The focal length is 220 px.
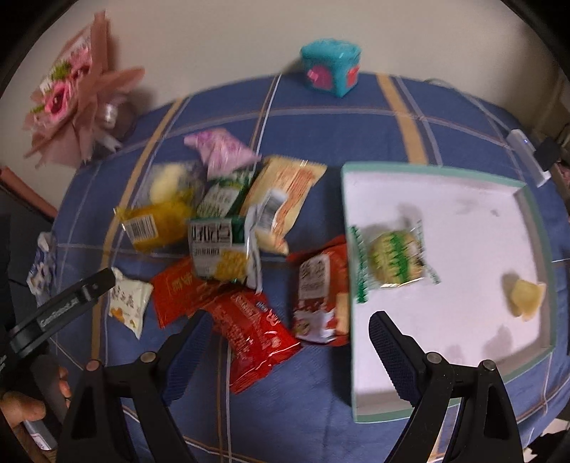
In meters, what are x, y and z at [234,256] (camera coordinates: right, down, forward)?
(-0.044, 0.005, 0.171)

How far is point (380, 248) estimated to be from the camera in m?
0.174

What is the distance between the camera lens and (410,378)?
6.0cm

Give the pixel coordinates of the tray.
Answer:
(534,228)

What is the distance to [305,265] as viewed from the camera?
0.589 ft

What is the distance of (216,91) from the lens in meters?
0.346

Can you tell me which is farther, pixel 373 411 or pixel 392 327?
pixel 373 411

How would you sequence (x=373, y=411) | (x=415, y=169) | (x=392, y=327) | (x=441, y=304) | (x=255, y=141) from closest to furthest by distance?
(x=392, y=327)
(x=373, y=411)
(x=441, y=304)
(x=415, y=169)
(x=255, y=141)

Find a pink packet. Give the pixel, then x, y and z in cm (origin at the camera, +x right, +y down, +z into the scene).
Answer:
(221,151), at (-7.5, -11.0, 21.8)

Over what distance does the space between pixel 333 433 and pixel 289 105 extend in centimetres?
41.8

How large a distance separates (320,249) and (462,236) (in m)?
0.167

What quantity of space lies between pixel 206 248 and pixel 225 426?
17.9cm

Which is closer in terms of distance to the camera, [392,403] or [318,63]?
[392,403]

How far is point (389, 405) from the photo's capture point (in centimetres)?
14.7

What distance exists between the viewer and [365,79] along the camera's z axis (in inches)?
11.66

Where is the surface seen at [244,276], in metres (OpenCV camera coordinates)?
(-0.036, 0.021, 0.173)

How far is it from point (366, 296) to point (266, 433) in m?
0.165

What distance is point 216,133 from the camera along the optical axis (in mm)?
235

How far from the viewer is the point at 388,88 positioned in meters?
0.281
